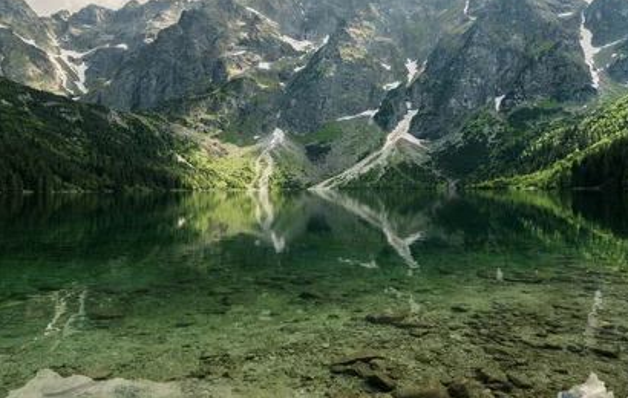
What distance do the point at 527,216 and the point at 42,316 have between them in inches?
2705

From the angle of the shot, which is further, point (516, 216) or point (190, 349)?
point (516, 216)

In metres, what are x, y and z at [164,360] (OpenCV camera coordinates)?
(-5.10, 5.61, 16.47)

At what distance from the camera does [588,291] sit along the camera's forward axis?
23176mm

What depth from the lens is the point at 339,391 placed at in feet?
43.6

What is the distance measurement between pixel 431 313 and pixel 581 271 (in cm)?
1436

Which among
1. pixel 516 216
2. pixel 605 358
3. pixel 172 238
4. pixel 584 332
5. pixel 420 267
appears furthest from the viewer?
pixel 516 216

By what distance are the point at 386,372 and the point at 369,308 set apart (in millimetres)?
8029

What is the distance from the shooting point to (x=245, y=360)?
16122mm

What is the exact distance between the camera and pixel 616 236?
43666mm

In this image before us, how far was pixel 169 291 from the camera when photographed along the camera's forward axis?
27654 millimetres

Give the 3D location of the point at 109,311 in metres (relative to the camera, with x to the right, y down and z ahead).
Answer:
(-9.87, 5.49, 23.35)

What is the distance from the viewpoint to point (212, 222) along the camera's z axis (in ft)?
256

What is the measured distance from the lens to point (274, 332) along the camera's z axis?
1907 centimetres

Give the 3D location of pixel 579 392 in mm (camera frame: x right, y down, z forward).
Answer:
(7360, 5371, 11918)

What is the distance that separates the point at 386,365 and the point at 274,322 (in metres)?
7.03

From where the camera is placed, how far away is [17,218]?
7912 centimetres

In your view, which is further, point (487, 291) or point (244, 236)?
point (244, 236)

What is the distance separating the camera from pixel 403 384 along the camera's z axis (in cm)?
1335

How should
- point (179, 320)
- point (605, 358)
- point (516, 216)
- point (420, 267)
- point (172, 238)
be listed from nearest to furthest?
1. point (605, 358)
2. point (179, 320)
3. point (420, 267)
4. point (172, 238)
5. point (516, 216)

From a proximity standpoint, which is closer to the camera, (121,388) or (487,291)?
(121,388)

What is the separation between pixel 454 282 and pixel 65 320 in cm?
2076

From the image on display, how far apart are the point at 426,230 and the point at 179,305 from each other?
43.1 metres
